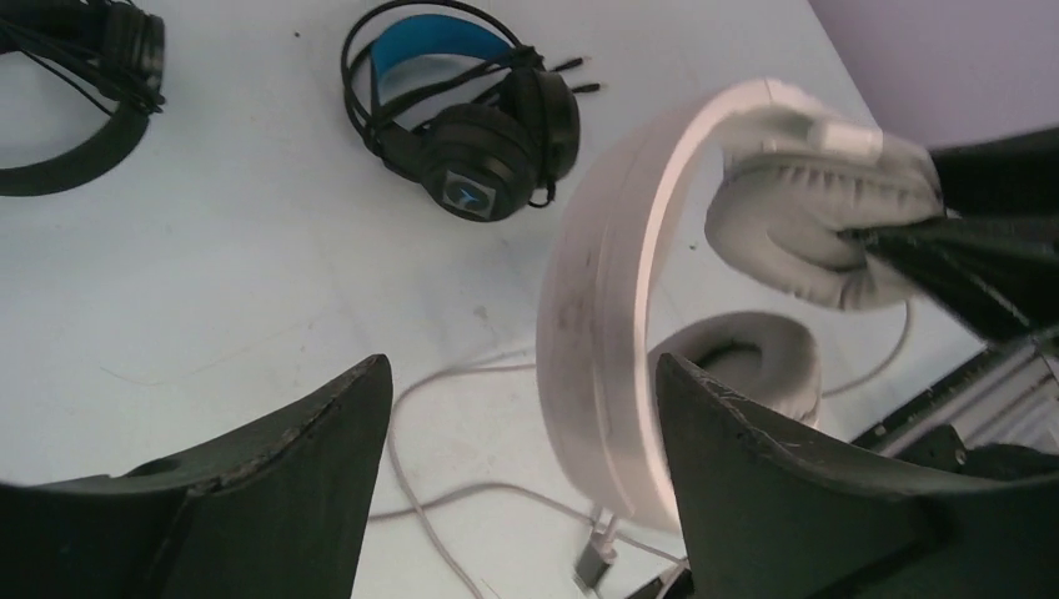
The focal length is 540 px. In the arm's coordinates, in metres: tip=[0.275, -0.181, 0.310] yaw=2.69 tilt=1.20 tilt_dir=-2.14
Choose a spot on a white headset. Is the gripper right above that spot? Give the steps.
White headset: at (598, 326)
Spot straight below the gripper: (417, 430)
Offset right in the picture: about 0.025 m
Offset up in the picture: about 0.014 m
Picture right, in the arm's axes = (cos(yaw), sin(yaw)) = (cos(2.69), sin(2.69)) = (-0.900, 0.436)
Picture up, in the arm's axes = (-sin(yaw), cos(yaw)) = (-0.436, -0.900)
Move = offset right * picture right + offset up * picture up = 0.025 * (-0.900, 0.436) + 0.014 * (-0.436, -0.900) = (-0.029, -0.002) m
New position = tip + move = (0.275, -0.181) + (-0.029, -0.002) = (0.246, -0.183) m
Distance to move = sqrt((-0.029)^2 + (-0.002)^2) = 0.029 m
Lined up (within 0.02 m)? 0.029 >= 0.02, so no
